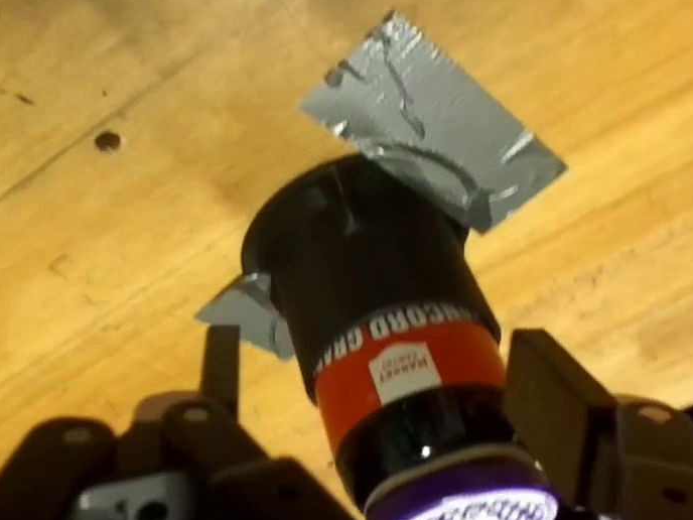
* **camera depth of the purple-edged white lid located at [480, 511] (inches):** 9.4
* **the dark jar located at [409, 375] or the spot at pixel [254, 248] nearer camera:** dark jar located at [409, 375]
* **the spot at pixel [312, 408] distance from viewpoint (inches):** 17.5
* **camera depth of the spot at pixel [105, 303] (inches):** 12.8
* **the spot at pixel [180, 190] depth value (inches):** 11.3
* **the spot at pixel [39, 378] z-depth (inches):** 13.8
* **the spot at pixel [236, 293] depth estimate (inches):** 13.4
